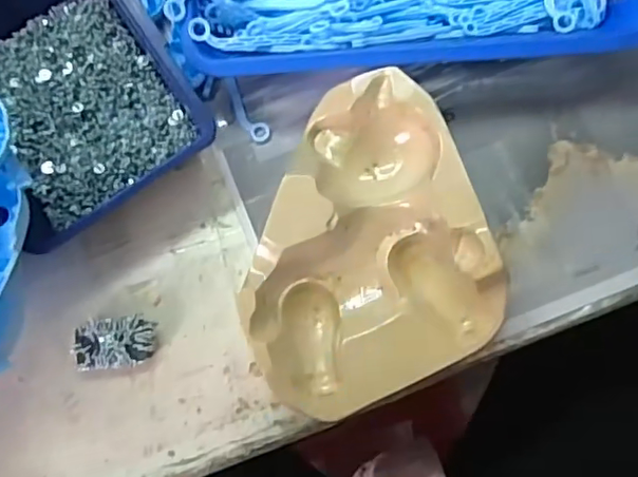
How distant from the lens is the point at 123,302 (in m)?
0.422

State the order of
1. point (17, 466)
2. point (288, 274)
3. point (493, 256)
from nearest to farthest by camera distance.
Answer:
point (493, 256)
point (288, 274)
point (17, 466)

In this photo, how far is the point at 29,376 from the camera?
43.1cm

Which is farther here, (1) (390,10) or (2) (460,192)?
(1) (390,10)

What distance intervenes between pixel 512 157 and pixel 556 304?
102mm

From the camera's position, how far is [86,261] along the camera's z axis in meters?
0.428

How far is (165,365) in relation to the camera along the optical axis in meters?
0.415

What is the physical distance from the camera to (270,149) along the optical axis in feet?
1.425

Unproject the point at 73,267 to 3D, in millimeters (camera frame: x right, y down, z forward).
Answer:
(-173, 20, 425)

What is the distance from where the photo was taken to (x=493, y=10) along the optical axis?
15.68 inches

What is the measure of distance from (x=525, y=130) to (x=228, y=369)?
25.8 cm

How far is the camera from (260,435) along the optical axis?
398mm

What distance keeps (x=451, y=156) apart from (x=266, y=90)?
15.2 centimetres

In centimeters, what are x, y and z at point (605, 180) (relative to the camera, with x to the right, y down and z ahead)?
(19.0, -3.8, 40.0)

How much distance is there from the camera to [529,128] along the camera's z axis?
41.1 centimetres

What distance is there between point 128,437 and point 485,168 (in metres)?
0.305

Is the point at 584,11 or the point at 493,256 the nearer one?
the point at 493,256

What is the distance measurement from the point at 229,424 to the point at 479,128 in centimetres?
26.4

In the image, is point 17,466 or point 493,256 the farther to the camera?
point 17,466

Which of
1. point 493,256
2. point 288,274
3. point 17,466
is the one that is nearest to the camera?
point 493,256

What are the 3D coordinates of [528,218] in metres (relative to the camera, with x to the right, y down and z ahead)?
(0.139, -0.013, 0.401)

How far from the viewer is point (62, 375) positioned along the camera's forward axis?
0.416m

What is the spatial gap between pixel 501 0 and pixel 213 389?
32.2cm
